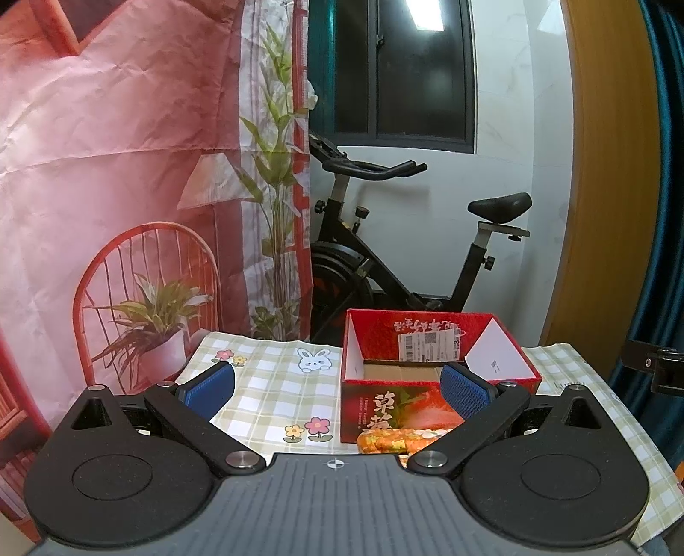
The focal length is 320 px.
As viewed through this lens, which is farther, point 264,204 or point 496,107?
point 496,107

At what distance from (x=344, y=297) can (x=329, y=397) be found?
79.1 cm

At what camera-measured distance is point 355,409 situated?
42.8 centimetres

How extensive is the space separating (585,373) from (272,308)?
939 millimetres

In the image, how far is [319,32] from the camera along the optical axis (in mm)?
1419

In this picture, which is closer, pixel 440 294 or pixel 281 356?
pixel 281 356

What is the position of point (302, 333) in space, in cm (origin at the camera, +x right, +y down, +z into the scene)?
(-13.6, 17.4, 125.8)

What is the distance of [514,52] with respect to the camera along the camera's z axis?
96.4cm

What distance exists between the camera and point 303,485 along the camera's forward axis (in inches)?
2.07

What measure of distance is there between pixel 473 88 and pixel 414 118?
34.1 cm

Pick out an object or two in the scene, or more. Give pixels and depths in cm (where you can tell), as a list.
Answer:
- checked tablecloth (274,384): 59.0 cm
- pink printed backdrop (107,170): 41.3 cm
- black exercise bike (382,271): 127.4 cm
- red strawberry-print box (435,368)

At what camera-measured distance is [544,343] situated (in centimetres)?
81.7

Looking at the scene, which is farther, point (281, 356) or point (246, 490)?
point (281, 356)

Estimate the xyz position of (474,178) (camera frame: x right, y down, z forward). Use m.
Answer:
(0.611, -0.496, 1.268)

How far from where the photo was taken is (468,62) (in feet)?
3.773

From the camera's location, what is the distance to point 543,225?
1041 mm

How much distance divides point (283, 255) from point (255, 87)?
546 mm

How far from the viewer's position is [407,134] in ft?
4.664
